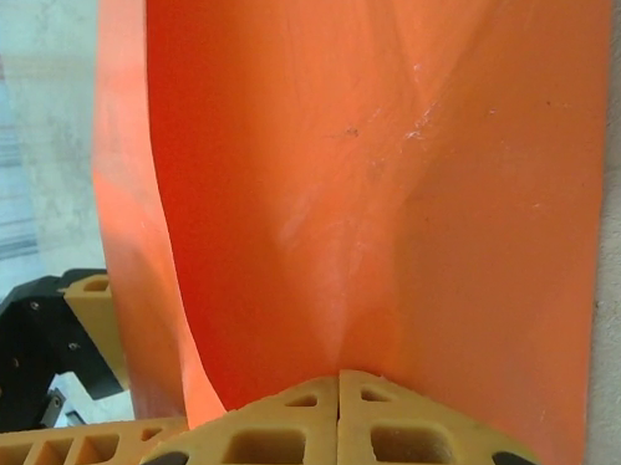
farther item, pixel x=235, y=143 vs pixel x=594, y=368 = Pixel x=594, y=368
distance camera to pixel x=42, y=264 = 63.2 cm
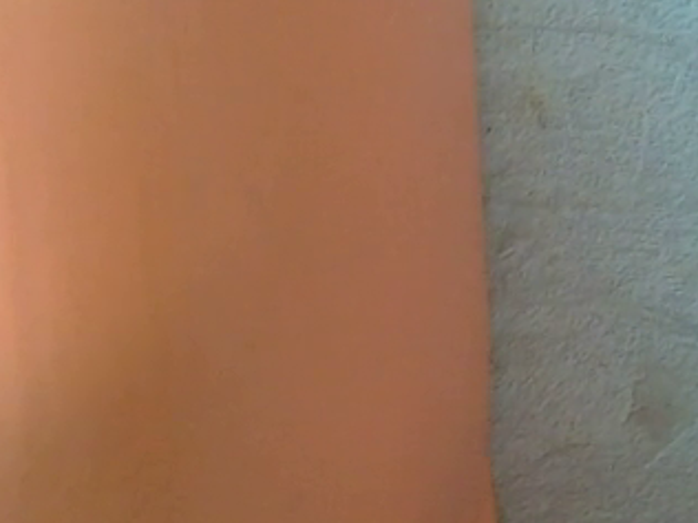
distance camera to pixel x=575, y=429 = 9.8 cm
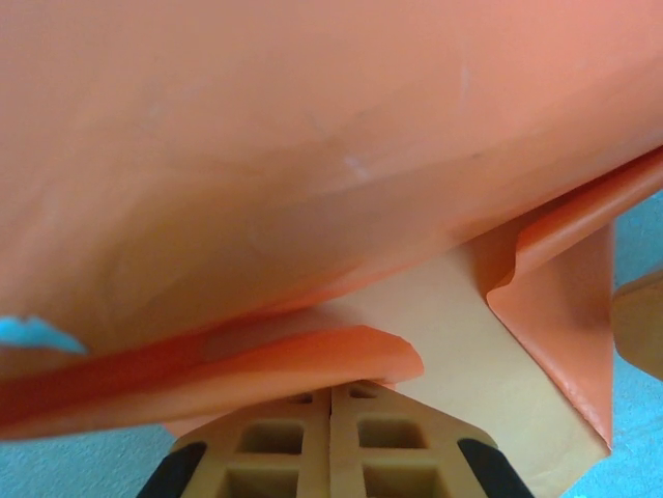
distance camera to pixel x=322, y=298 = 10.3 cm
